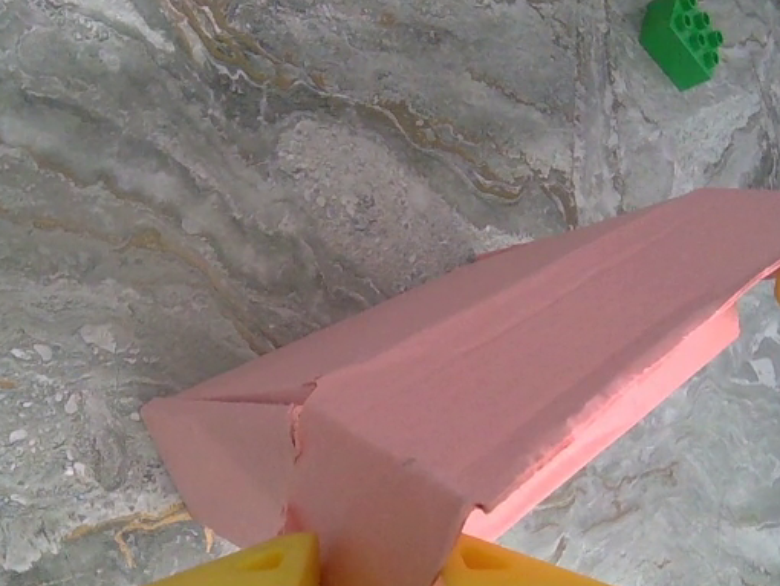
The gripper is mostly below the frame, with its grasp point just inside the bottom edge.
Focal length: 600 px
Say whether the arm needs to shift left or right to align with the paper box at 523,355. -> right
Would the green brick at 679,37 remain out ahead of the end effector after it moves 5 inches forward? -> yes
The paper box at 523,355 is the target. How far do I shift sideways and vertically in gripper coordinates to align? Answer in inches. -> right: 1.1 inches, up: 0.9 inches
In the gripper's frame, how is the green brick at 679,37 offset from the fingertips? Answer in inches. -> right: 6.9 inches, up: 3.2 inches, forward: 12.3 inches
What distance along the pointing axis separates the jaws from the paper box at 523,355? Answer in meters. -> 0.028 meters
